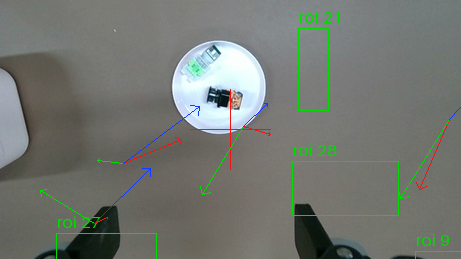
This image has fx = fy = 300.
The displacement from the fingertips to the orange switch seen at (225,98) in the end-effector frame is 0.01 m to the right, 0.02 m up and 0.42 m forward.
